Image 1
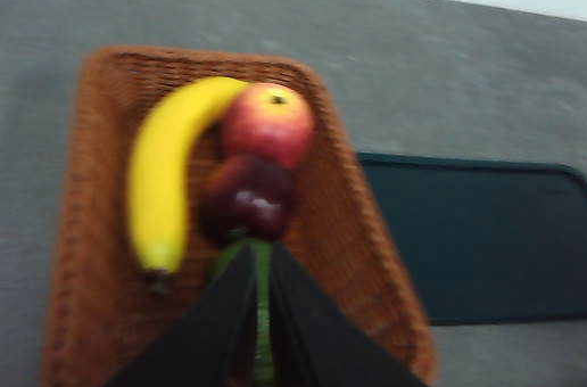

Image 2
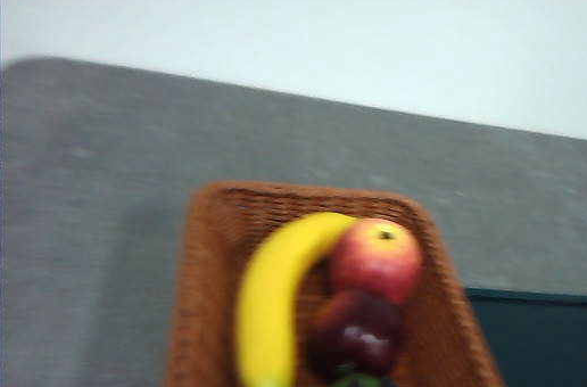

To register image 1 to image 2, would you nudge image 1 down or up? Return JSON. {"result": "down"}
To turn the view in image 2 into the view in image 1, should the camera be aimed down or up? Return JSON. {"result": "down"}
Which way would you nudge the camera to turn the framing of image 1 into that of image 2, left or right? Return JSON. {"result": "left"}
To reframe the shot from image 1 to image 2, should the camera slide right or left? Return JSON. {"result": "left"}
